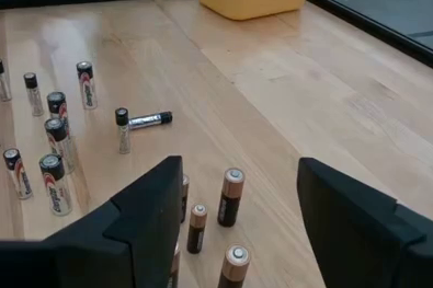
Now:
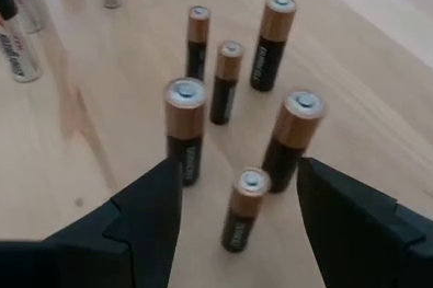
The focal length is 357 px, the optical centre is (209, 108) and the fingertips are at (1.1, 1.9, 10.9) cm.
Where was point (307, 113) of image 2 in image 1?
[239, 262]
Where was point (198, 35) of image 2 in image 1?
[181, 192]
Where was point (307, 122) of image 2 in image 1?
[240, 267]
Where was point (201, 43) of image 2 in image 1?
[183, 196]
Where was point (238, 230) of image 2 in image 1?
out of view
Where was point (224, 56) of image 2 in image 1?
[194, 214]
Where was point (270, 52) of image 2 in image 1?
[229, 203]
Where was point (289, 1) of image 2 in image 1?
[240, 173]
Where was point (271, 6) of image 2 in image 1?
[228, 177]
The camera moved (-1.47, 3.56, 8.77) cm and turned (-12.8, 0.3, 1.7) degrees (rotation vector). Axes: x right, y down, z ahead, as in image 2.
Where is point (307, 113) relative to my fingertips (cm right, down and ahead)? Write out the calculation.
Same point in image 1: (239, 262)
Lens distortion: small
Without the rotation = (239, 262) rotated by (12.8, -0.3, -1.7) degrees = (238, 174)
Shift in x = 238 - 307 = -69 px
Pixels from centre = 238 - 209 = 29 px
Depth = (focal length * move right - pixels from centre * move ahead) / shift = (357 * (-1.47) - 29 * 8.77) / (-69) = (-524.79 - 254.33) / (-69) = -779.12 / (-69) = 11.3 cm
Right of the camera = (x - centre x) * depth / focal length = (307 - 209) * 11.3 / 357 = 3.1 cm
Down from the camera = (y - centre y) * depth / focal length = (113 - 108) * 11.3 / 357 = 0.2 cm
From the fingertips = (right, down, depth) - fingertips = (3.1, 0.2, 11.3) - (1.1, 1.9, 10.9) = (2.0, -1.7, 0.4) cm
Between the fingers? maybe
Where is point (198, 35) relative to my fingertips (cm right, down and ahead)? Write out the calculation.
Same point in image 1: (181, 192)
Lens distortion: small
Without the rotation = (181, 192) rotated by (12.8, -0.3, -1.7) degrees = (181, 112)
Shift in y = 112 - 35 = 77 px
Pixels from centre = 112 - 108 = 4 px
Depth = (focal length * move down - pixels from centre * move ahead) / shift = (357 * 3.56 - 4 * 8.77) / 77 = (1270.92 - 35.08) / 77 = 1235.84 / 77 = 16.0 cm
Right of the camera = (x - centre x) * depth / focal length = (198 - 209) * 16.0 / 357 = -0.5 cm
Down from the camera = (y - centre y) * depth / focal length = (35 - 108) * 16.0 / 357 = -3.3 cm
From the fingertips = (right, down, depth) - fingertips = (-0.5, -3.3, 16.0) - (1.1, 1.9, 10.9) = (-1.6, -5.2, 5.1) cm
Between the fingers? no
